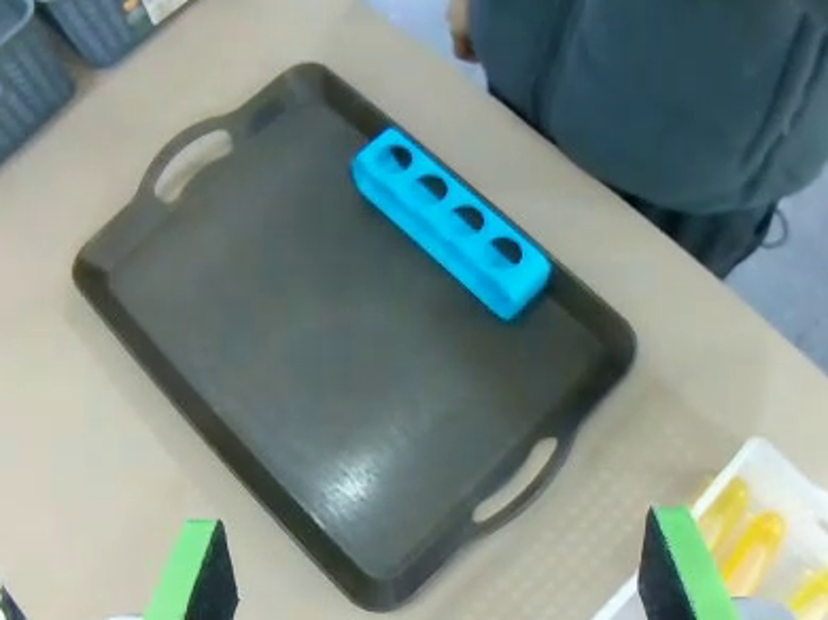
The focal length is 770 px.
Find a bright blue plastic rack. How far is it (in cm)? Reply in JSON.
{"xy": [440, 213], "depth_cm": 56.7}
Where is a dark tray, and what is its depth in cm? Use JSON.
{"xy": [361, 391], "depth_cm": 58.3}
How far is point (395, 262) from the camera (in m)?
0.617
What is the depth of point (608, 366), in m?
0.574
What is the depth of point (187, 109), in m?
0.683
